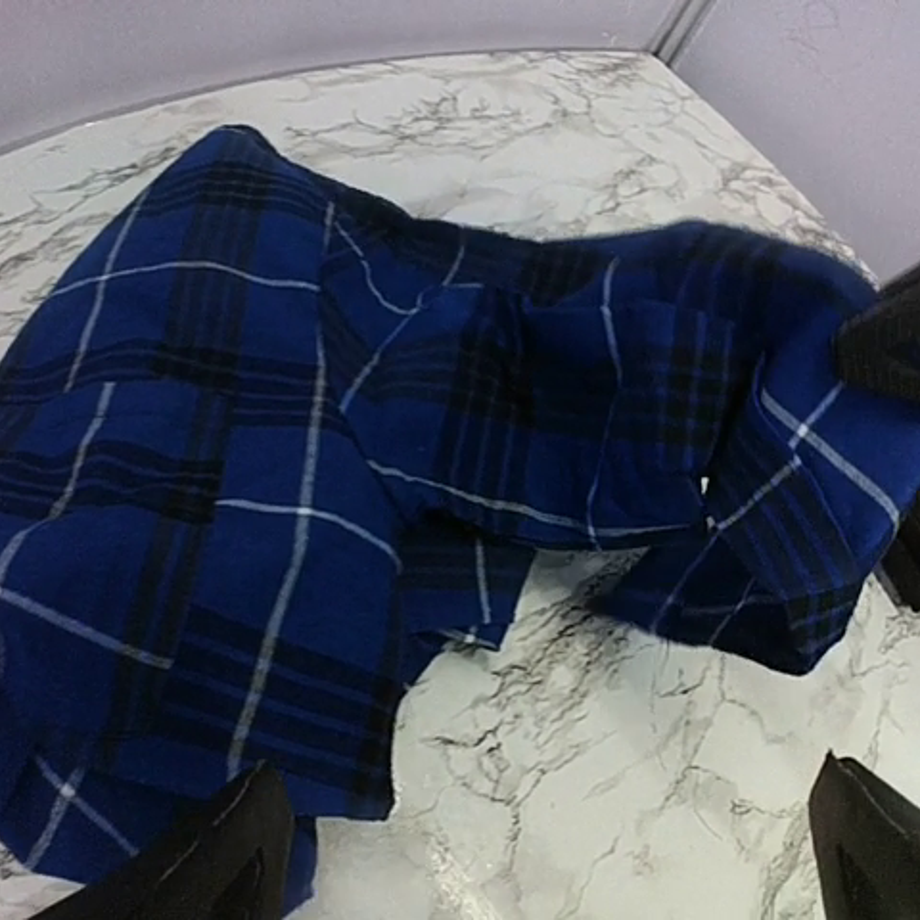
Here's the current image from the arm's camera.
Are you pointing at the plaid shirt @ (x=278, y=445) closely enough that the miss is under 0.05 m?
nope
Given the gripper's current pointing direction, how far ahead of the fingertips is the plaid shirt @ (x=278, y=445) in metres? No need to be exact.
~0.14 m
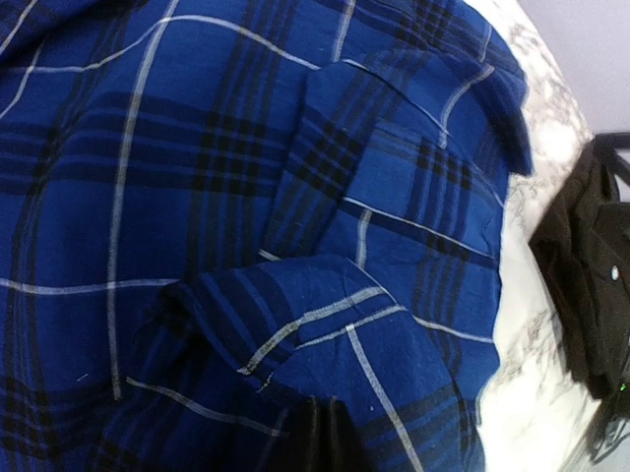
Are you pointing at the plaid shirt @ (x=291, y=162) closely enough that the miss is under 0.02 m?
nope
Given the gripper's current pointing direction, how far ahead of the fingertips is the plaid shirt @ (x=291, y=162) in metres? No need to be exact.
~0.11 m
